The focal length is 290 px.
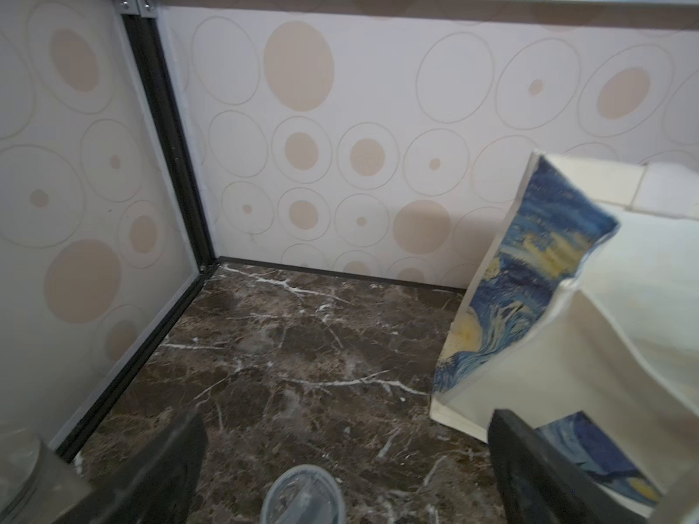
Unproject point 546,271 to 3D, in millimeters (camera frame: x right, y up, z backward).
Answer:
(163, -8, -244)

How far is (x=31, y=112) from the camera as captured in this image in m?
0.302

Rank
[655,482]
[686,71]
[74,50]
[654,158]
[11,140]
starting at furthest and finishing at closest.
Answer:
[654,158] → [686,71] → [74,50] → [11,140] → [655,482]

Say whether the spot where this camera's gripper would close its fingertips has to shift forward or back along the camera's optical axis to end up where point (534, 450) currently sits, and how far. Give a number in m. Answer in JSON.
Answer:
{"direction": "back", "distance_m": 0.019}

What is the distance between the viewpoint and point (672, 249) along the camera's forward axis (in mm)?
243

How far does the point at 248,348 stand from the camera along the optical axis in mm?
432

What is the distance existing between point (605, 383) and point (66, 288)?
1.741 feet

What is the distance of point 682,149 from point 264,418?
2.218ft

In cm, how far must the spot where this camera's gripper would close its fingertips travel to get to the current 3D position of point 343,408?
30.4

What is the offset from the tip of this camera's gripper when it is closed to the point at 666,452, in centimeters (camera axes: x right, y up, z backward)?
(17.0, -4.5, -6.3)

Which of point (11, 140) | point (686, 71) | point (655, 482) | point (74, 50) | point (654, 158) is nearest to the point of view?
point (655, 482)

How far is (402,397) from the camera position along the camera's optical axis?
15.34 inches

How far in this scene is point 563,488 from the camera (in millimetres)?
65

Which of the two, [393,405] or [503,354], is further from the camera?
[393,405]

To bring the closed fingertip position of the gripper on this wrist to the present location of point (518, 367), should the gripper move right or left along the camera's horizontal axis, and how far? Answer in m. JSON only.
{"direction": "right", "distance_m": 0.126}

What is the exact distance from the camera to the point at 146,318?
0.496 m

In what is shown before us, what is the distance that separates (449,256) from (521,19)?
342 millimetres

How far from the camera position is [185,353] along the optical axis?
0.420 m

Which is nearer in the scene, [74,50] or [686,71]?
[74,50]

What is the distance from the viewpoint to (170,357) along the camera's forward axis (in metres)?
0.412

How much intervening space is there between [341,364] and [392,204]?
273 millimetres

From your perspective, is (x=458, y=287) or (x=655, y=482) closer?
(x=655, y=482)

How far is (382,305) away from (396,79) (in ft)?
1.088

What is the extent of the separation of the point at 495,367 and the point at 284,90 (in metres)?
0.442

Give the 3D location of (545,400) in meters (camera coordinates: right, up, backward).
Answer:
(0.146, -0.097, -0.221)

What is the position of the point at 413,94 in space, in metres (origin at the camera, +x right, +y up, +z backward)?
(0.094, 0.229, -0.429)

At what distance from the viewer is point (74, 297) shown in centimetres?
36.6
